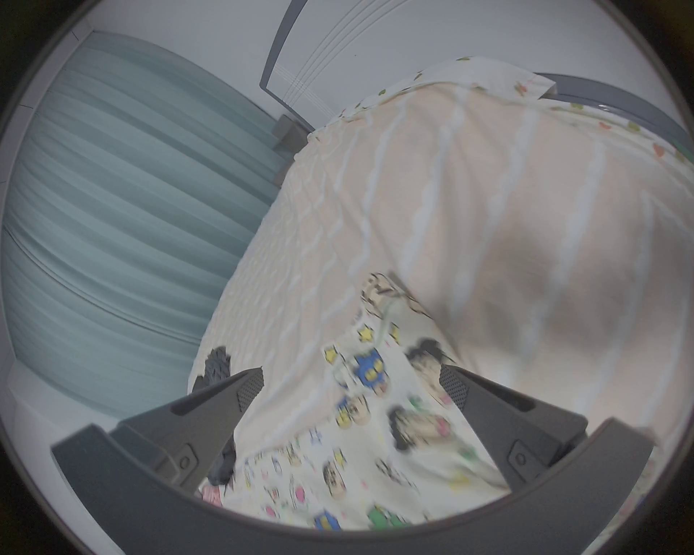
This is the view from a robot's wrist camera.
The distance from the camera to the point at 455,211 is 144 mm.
For the point at 324,409 versus the point at 274,286, closer to the camera is the point at 324,409.
Relative to the camera, the point at 464,403 sits at a depth of 64 mm.
The point at 296,166 sits 478 mm from the camera.
In camera coordinates, the point at 316,430 has a depth of 198 mm.
In this image, the depth of the point at 232,228 is roughly 1134 mm.
